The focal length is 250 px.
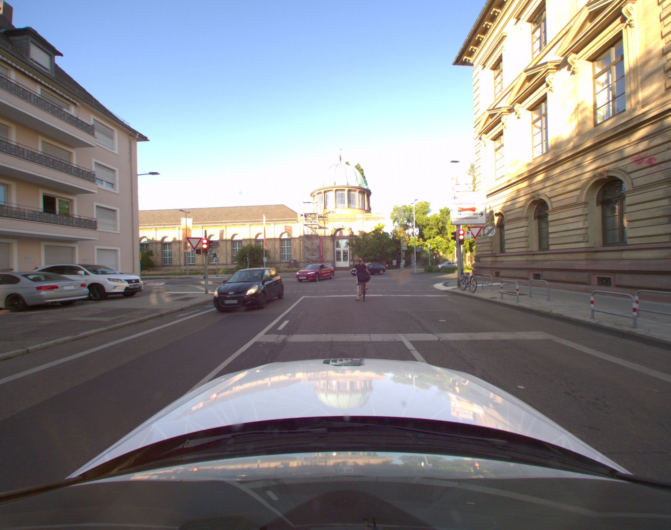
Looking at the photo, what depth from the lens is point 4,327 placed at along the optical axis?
6558 mm

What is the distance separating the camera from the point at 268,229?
49.2 m

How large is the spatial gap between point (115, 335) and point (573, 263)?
15.9m

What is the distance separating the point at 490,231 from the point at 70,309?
19.0m

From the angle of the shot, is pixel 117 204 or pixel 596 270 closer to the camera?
pixel 596 270

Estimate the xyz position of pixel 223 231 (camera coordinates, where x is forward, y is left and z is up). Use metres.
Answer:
(49.61, 23.07, 6.24)

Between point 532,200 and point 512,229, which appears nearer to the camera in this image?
point 532,200

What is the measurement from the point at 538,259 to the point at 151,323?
16.7 metres

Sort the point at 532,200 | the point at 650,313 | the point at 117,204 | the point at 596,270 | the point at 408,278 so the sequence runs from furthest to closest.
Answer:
the point at 408,278 > the point at 117,204 > the point at 532,200 > the point at 596,270 > the point at 650,313

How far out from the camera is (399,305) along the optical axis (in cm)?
896

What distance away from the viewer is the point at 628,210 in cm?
846

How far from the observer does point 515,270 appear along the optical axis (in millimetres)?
13851

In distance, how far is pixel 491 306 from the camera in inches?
342

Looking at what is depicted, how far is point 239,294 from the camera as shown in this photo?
876 cm

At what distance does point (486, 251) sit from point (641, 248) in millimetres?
8796

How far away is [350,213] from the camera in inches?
1959

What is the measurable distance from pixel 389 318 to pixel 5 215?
1615 cm

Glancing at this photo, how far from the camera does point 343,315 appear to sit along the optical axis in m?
7.54

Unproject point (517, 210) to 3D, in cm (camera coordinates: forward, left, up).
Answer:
(1379, -971, 289)

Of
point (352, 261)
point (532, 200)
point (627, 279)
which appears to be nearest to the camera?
point (627, 279)

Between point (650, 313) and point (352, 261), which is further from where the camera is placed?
point (352, 261)

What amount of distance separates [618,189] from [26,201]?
25.5 metres

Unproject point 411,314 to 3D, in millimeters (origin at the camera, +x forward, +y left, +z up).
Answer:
(7342, -2101, -1472)
